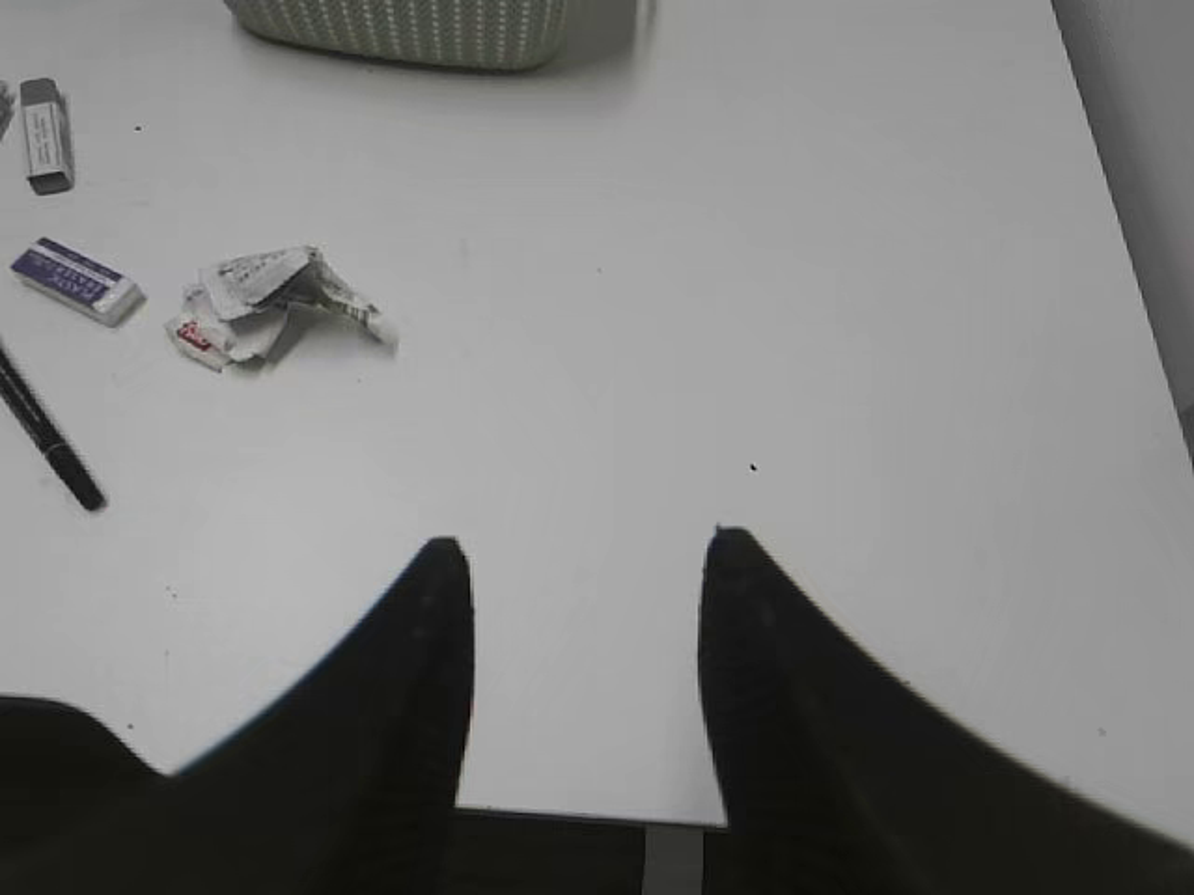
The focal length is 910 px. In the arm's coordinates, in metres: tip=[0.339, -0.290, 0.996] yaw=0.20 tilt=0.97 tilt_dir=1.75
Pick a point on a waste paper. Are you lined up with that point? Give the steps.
Waste paper: at (271, 308)
Going straight down, the gripper lands at: (558, 824)
Gap right in the picture ≈ -0.117 m
Gap up in the picture ≈ 0.186 m
Picture right, in the arm's axes = (cos(yaw), sin(yaw)) = (cos(0.20), sin(0.20)) = (0.980, 0.199)
Picture up, in the arm's axes = (-sin(yaw), cos(yaw)) = (-0.199, 0.980)
Move = gap right · picture right + gap up · picture up = -0.117 · (0.980, 0.199) + 0.186 · (-0.199, 0.980) = (-0.152, 0.159) m
New position = tip + move = (0.339, -0.290) + (-0.152, 0.159) = (0.187, -0.131) m
Distance to move = √((-0.152)² + 0.159²) = 0.220 m
Lined up (within 0.02 m)? 0.220 ≥ 0.02, so no
